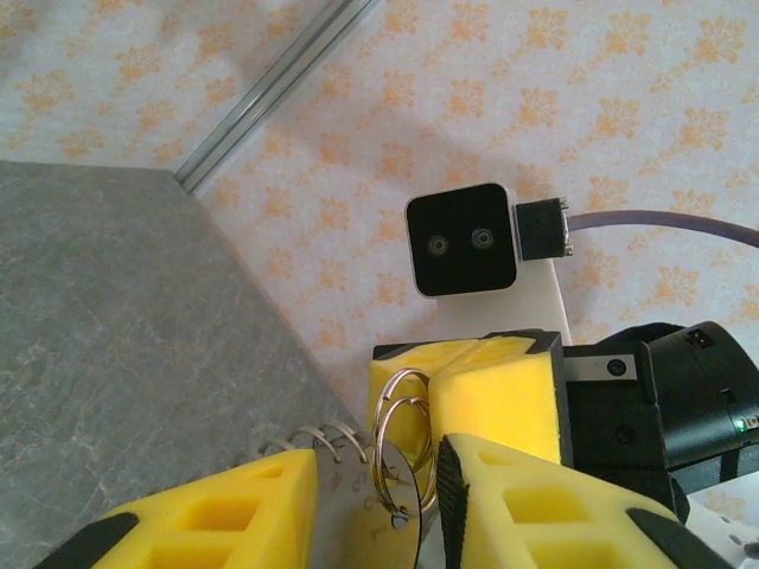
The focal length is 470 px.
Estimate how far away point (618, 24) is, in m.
0.549
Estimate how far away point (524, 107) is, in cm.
59.8
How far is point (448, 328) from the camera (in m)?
0.201
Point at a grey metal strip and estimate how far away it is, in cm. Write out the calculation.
Pixel: (336, 20)
Opposite edges: (263, 76), (284, 97)
Apparent size = sqrt((284 - 263)**2 + (97 - 76)**2) = 30 px
Physical size ~ 4.0 cm
Depth = focal length * physical size / apparent size = 470 * 4.0 / 30 = 62.7 cm
